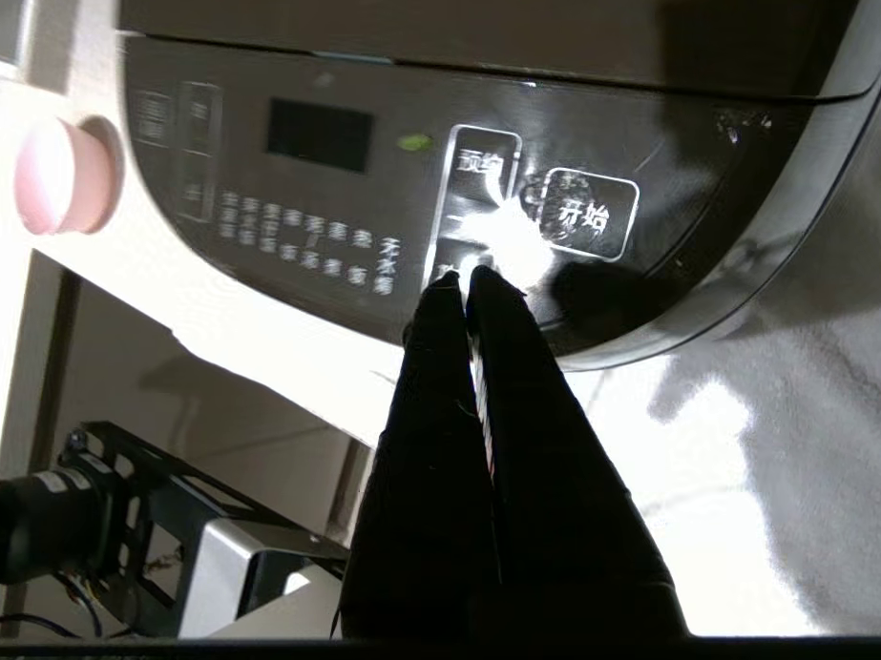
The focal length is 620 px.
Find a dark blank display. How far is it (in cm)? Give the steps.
Position in the image: (317, 134)
Edge pixels: (314, 161), (323, 106)
Size in the image = √((323 - 314)² + (161 - 106)²) = 56 px
Actual size ≈ 1.5 cm
Distance = focal length · actual size / size in the image = 620 · 1.5 / 56 = 16.6 cm
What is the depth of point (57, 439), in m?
0.81
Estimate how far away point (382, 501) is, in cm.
7.7
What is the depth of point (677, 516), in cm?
29.9
